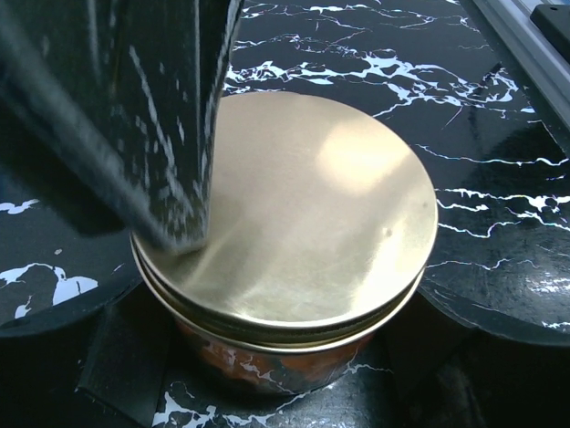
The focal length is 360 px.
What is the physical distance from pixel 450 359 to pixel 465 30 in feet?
1.014

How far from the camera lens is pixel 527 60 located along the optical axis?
27.2 centimetres

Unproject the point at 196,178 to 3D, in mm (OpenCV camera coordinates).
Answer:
(-18, -7, 72)

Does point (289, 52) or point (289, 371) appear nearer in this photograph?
point (289, 371)

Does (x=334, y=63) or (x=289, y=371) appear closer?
(x=289, y=371)

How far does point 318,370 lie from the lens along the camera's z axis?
0.098 metres

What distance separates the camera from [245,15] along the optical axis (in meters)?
0.301

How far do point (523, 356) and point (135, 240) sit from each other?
0.277 feet

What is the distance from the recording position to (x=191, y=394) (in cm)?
12.4

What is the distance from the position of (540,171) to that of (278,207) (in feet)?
0.602

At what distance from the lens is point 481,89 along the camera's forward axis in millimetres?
246

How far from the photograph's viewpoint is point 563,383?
5.3 cm

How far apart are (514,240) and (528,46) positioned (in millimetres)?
208

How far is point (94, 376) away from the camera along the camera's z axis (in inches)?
3.11

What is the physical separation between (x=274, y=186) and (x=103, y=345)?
56 mm

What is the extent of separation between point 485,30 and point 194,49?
1.072 feet

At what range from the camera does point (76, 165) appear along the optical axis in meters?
0.058

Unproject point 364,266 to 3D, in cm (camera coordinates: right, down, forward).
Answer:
(1.8, 1.2, 8.0)

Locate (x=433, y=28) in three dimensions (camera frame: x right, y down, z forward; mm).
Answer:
(126, -157, 299)

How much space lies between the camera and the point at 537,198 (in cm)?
18.6

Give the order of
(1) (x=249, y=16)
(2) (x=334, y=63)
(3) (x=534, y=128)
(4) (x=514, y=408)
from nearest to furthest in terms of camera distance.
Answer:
(4) (x=514, y=408) → (3) (x=534, y=128) → (2) (x=334, y=63) → (1) (x=249, y=16)

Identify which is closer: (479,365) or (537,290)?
(479,365)

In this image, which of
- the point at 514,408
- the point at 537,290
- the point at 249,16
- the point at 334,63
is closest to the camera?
the point at 514,408
